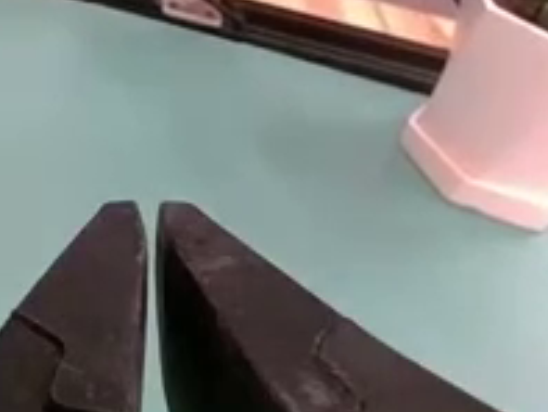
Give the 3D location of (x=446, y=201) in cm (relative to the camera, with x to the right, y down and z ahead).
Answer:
(11.4, -0.5, 66.1)

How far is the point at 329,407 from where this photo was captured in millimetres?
65

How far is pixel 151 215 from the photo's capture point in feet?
1.758

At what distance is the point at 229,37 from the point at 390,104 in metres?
0.138

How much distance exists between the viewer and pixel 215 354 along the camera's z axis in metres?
0.079

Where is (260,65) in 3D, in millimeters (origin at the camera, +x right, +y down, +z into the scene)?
(-12, -111, 723)

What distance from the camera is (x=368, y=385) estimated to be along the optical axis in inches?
2.71

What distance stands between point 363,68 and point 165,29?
0.165m

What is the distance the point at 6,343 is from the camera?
7.0 cm

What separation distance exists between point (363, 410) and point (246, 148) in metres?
0.565

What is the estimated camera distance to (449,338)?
0.551 metres

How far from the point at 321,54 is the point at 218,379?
69.5 centimetres

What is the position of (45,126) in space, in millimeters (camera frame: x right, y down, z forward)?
(-145, -50, 567)

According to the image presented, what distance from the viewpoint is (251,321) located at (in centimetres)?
7.7

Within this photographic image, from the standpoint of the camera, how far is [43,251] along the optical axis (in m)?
0.481

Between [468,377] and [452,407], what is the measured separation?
1.576ft

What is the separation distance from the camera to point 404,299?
0.563 meters
